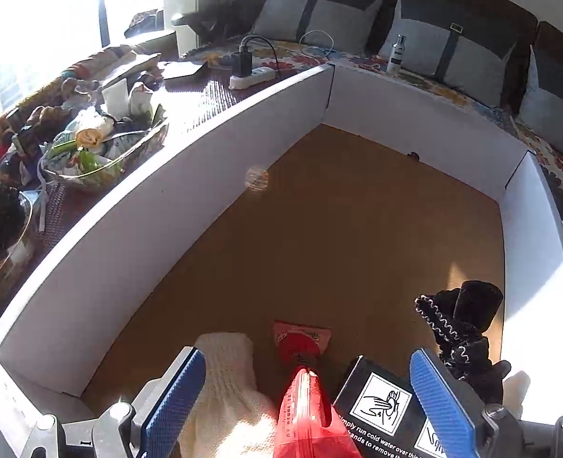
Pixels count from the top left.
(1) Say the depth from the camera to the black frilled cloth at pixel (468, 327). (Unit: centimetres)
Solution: 16.9 cm
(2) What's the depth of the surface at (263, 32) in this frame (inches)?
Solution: 47.1 in
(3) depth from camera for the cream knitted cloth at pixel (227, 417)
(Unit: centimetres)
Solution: 12.8 cm
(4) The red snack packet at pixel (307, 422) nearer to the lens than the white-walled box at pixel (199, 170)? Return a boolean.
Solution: True
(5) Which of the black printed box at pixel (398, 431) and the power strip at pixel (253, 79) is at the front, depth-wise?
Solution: The black printed box
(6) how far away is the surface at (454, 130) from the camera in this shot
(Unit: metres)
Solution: 0.326 m
